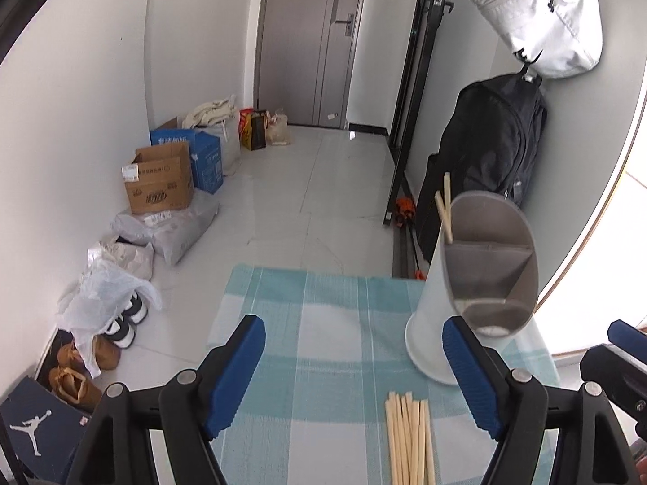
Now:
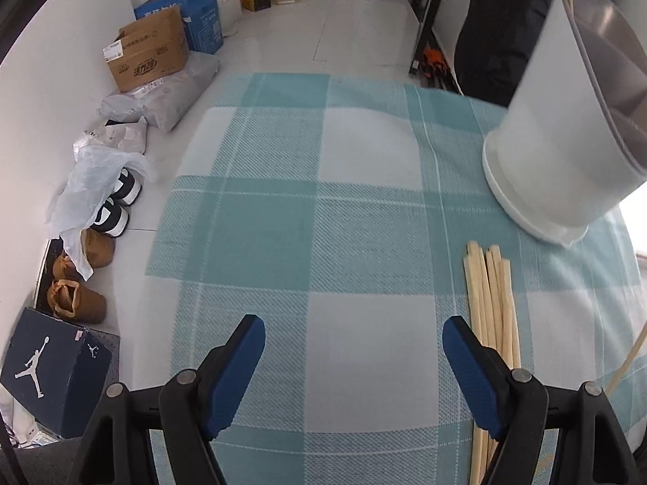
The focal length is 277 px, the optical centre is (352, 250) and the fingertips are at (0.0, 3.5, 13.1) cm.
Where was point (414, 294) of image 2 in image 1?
[352, 423]
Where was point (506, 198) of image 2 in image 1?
[417, 362]
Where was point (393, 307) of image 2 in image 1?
[339, 431]
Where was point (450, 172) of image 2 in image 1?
[380, 348]
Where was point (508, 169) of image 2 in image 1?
[417, 344]
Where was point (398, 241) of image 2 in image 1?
[344, 393]
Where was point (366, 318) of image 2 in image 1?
[322, 436]
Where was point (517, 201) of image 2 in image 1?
[424, 363]
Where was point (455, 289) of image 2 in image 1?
[378, 421]
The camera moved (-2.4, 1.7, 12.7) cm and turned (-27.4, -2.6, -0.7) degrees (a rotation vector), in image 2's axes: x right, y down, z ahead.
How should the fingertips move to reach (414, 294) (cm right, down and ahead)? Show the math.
In image 1: (352, 423)
Lens distortion: large, but it mostly cancels out here
Without the rotation = (352, 423) rotated by (27.4, 2.6, 0.7) degrees = (363, 272)
Shift in x = 363 - 414 = -51 px
Pixels from centre = 363 - 352 = 11 px
Depth = (focal length * move right - pixels from centre * move ahead) / shift = (277 * (-2.4) - 11 * 12.7) / (-51) = (-664.8 - 139.7) / (-51) = -804.5 / (-51) = 15.8 cm
Right of the camera = (x - centre x) * depth / focal length = (414 - 352) * 15.8 / 277 = 3.5 cm
Down from the camera = (y - centre y) * depth / focal length = (294 - 250) * 15.8 / 277 = 2.5 cm
From the fingertips = (right, down, depth) - fingertips = (3.5, 2.5, 15.8) - (0.0, 3.5, 13.1) = (3.5, -1.0, 2.7) cm
Between the fingers? no
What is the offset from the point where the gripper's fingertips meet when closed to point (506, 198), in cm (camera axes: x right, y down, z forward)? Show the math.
In image 1: (417, 362)
Lens distortion: too large to triangulate
Depth ≈ 16.7 cm
Right of the camera ≈ 10.6 cm
Down from the camera ≈ -3.5 cm
From the fingertips = (right, down, depth) - fingertips = (10.6, -3.5, 16.7) - (0.0, 3.5, 13.1) = (10.6, -7.0, 3.6) cm
Between the fingers? no
